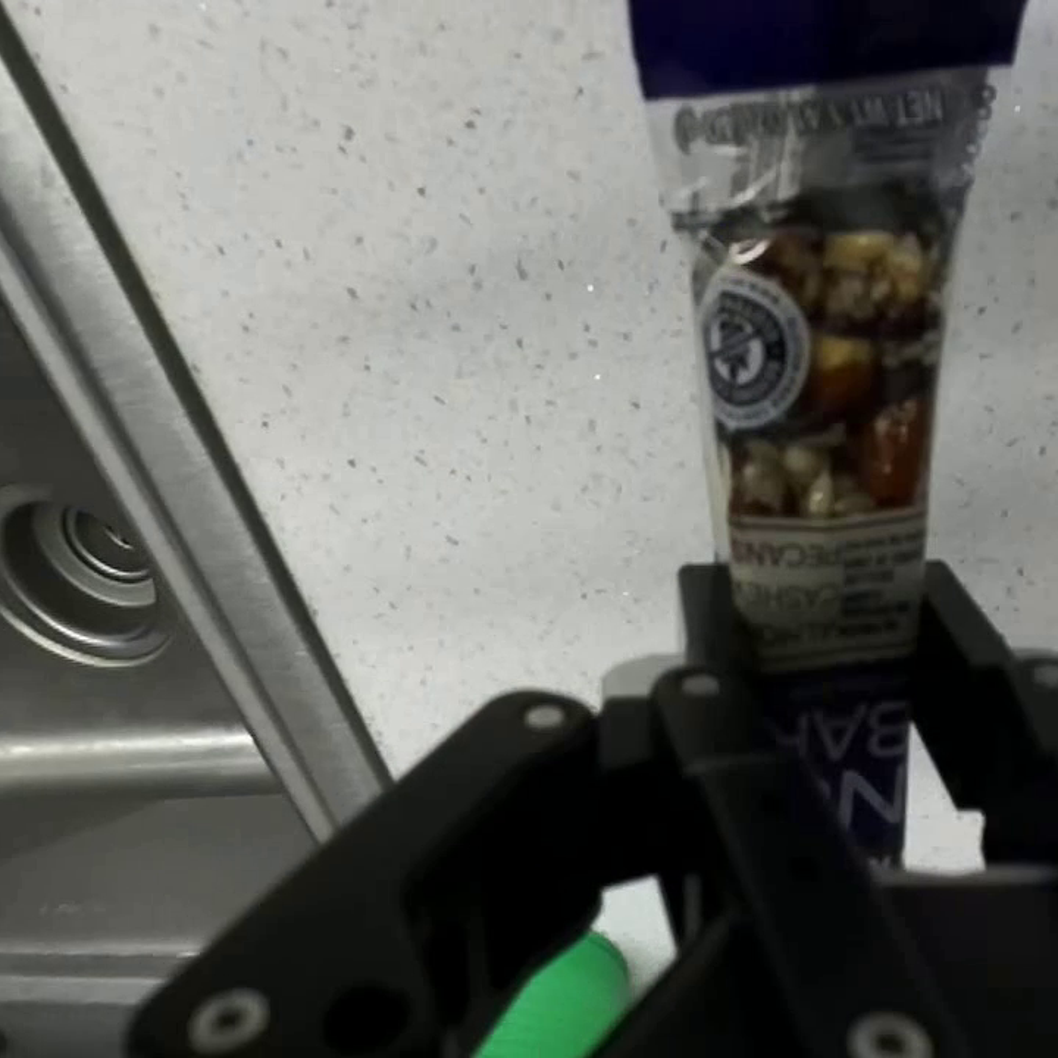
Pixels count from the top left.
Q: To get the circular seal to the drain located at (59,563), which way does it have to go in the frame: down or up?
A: down
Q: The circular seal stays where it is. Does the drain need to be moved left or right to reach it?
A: right
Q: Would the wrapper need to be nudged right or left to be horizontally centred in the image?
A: left
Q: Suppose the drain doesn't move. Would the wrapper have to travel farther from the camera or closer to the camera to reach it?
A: farther
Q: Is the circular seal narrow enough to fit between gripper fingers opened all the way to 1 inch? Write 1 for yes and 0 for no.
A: 1
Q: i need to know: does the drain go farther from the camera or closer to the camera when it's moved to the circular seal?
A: closer
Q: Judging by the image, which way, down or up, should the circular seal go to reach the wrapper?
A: up
